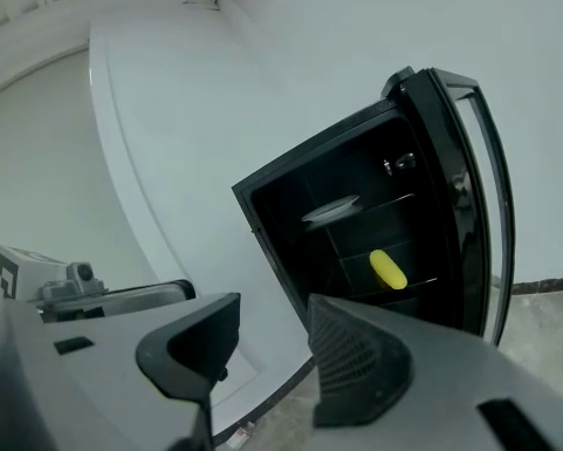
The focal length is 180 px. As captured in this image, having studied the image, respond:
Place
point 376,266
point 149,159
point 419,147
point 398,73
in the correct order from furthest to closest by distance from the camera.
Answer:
point 149,159 → point 376,266 → point 419,147 → point 398,73

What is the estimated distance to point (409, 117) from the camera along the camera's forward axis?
19.7 centimetres

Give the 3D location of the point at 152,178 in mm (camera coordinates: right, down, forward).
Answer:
(-515, -180, 597)

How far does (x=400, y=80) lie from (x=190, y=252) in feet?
2.553

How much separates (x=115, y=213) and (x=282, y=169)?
0.905 meters

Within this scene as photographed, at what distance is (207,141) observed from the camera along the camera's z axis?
73.3cm

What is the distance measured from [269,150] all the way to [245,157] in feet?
0.520

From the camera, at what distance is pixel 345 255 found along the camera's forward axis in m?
0.660

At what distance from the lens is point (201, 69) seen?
0.727m

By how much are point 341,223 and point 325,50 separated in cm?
90.4

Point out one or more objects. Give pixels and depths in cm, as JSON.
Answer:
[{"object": "corn", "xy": [388, 271], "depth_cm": 40.5}, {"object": "white plate", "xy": [330, 210], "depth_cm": 46.3}]

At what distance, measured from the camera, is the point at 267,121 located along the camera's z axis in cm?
92.2

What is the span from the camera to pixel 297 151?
0.956 ft

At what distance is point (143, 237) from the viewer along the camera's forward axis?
1.854ft

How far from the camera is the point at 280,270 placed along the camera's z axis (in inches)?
15.88

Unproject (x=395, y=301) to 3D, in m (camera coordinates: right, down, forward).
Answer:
(0.424, 0.292, 0.581)

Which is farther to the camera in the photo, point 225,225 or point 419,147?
point 225,225

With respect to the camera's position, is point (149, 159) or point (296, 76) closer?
point (149, 159)
